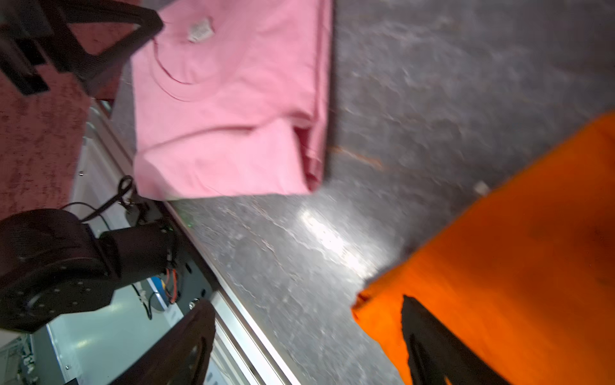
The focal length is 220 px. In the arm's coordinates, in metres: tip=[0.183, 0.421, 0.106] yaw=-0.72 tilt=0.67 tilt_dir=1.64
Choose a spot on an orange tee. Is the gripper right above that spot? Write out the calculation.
Orange tee: pixel (515, 266)
Going straight down, the gripper lands at: (359, 255)
Error right in the picture ≈ 0.090 m
Error up in the picture ≈ 0.010 m, after correcting for the viewing angle (in raw pixels, the point is below the landing spot)
Picture right, in the arm's axes = (cos(yaw), sin(yaw)) = (cos(-0.72), sin(-0.72)) = (0.752, -0.659)
Picture up, in the arm's axes = (-sin(yaw), cos(yaw)) = (0.659, 0.752)
Move = error right × picture right + error up × picture up = 0.090 × (0.752, -0.659) + 0.010 × (0.659, 0.752) = (0.074, -0.052) m
New position = tip + move = (0.183, 0.421) + (0.074, -0.052) = (0.257, 0.369) m
Distance to move = √(0.074² + (-0.052)²) = 0.090 m
Lined up (within 0.02 m)? 0.090 ≥ 0.02, so no
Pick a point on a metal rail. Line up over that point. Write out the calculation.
Metal rail: pixel (206, 266)
Going straight down, the gripper lands at: (359, 255)
Error right in the picture ≈ -0.180 m
Error up in the picture ≈ -0.037 m
Picture right, in the arm's axes = (cos(yaw), sin(yaw)) = (cos(-0.72), sin(-0.72)) = (0.752, -0.659)
Picture up, in the arm's axes = (-sin(yaw), cos(yaw)) = (0.659, 0.752)
Move = error right × picture right + error up × picture up = -0.180 × (0.752, -0.659) + (-0.037) × (0.659, 0.752) = (-0.160, 0.091) m
New position = tip + move = (0.183, 0.421) + (-0.160, 0.091) = (0.023, 0.512) m
Distance to move = √((-0.160)² + 0.091²) = 0.184 m
Lined up before the move (within 0.02 m)? 0.184 ≥ 0.02, so no
